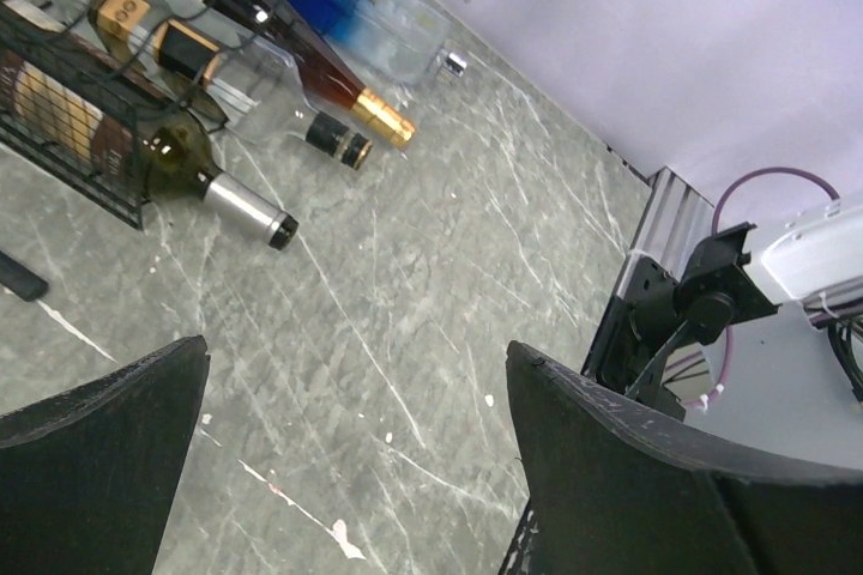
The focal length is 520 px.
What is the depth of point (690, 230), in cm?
69.9
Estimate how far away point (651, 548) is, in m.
0.071
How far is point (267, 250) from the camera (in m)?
0.442
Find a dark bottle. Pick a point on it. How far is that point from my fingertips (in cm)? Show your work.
Where the fingertips would meet: pixel (355, 351), depth ≈ 14.9 cm
Dark bottle: pixel (167, 162), depth ≈ 36.7 cm
Forward = object depth − fingertip depth = 36.7 − 14.9 = 21.8 cm
Right of the fingertips ≈ -14.3 cm
Down from the fingertips ≈ -10.9 cm
Straight-line distance = √(forward² + right² + down²) = √(21.8² + (-14.3)² + (-10.9)²) = 28.3 cm
